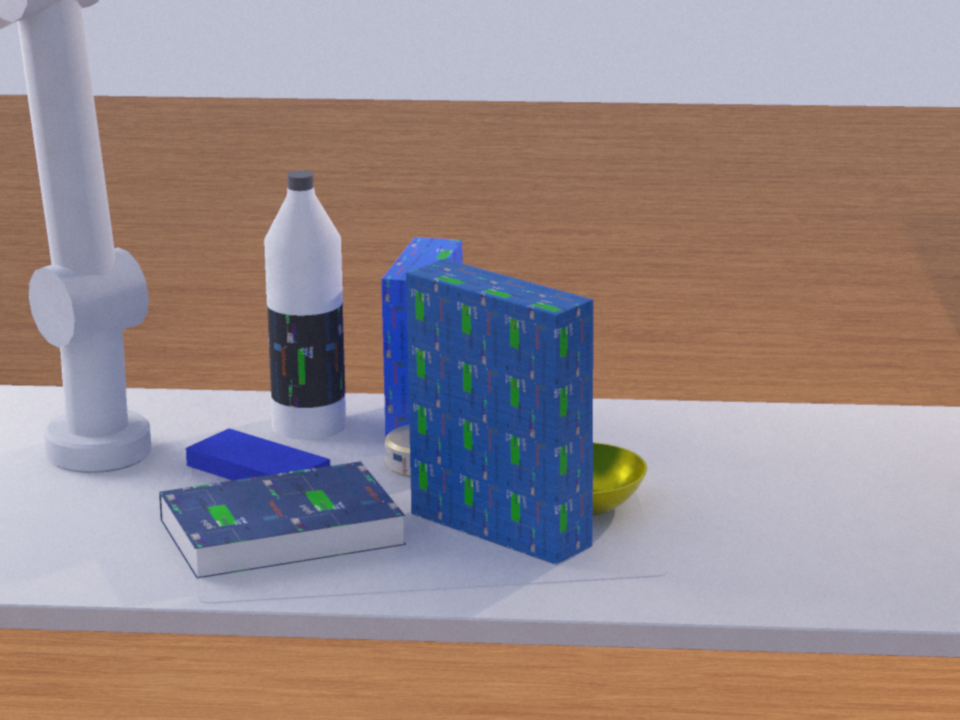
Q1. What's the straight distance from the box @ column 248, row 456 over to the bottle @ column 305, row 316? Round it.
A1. Estimated: 18 cm.

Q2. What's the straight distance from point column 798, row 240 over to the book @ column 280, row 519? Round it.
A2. Estimated: 364 cm.

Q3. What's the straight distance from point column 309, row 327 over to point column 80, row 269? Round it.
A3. Estimated: 27 cm.

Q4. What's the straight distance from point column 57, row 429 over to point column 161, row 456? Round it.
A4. Estimated: 12 cm.

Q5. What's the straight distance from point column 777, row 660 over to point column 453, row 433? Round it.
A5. Estimated: 163 cm.

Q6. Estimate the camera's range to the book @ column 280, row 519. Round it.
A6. Estimated at 290 cm.

